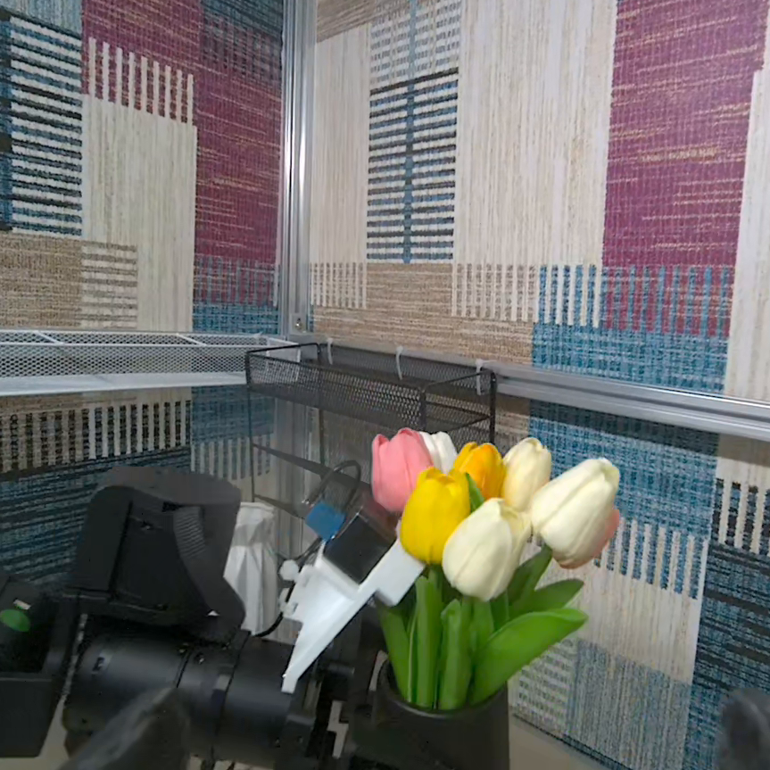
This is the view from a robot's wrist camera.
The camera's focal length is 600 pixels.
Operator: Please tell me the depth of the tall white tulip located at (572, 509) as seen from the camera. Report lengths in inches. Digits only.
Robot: 10.6
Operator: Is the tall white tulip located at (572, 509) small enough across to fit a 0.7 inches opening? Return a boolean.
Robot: false
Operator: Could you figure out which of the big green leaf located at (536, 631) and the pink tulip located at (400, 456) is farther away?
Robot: pink tulip
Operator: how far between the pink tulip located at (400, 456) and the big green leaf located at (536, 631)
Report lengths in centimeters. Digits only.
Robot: 11.0
